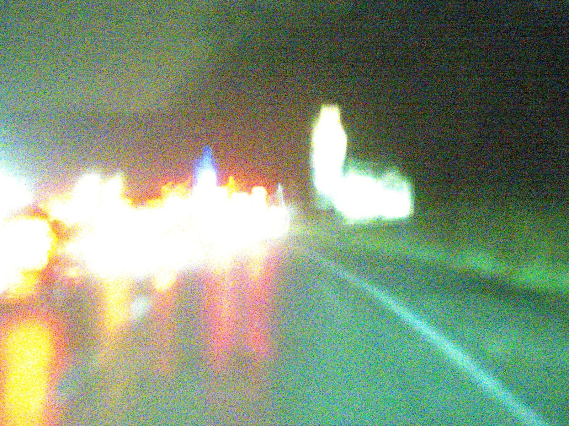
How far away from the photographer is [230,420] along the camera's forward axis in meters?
8.43

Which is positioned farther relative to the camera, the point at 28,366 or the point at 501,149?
the point at 501,149

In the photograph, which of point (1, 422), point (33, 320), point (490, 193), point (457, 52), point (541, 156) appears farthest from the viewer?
point (457, 52)

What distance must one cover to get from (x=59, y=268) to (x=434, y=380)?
6842mm

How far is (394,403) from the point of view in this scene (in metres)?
9.06

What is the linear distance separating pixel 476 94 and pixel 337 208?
1362 cm

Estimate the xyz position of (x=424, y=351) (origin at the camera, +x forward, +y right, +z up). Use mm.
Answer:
(11893, 1365, -1348)

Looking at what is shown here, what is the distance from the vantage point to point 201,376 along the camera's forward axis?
10.3m

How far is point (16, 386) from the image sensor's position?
9735 millimetres

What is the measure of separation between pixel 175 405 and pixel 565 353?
15.9ft

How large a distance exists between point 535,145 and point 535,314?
17.8m

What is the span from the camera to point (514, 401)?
9196 mm

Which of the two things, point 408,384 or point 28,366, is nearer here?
point 408,384

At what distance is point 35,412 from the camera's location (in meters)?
8.75

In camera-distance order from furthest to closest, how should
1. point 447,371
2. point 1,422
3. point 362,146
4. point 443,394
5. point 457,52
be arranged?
1. point 457,52
2. point 362,146
3. point 447,371
4. point 443,394
5. point 1,422

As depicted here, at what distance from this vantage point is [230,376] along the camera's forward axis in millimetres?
10283

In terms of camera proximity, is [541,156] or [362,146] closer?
[541,156]

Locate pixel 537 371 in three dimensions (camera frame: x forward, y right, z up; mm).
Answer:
(10654, 2218, -1382)

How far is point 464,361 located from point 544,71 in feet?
110

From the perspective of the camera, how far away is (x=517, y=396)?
945cm

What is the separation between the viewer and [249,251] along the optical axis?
125ft

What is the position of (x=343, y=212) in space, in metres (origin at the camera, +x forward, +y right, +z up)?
(39.08, 1.90, 0.01)

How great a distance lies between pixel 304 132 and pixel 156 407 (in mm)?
32951
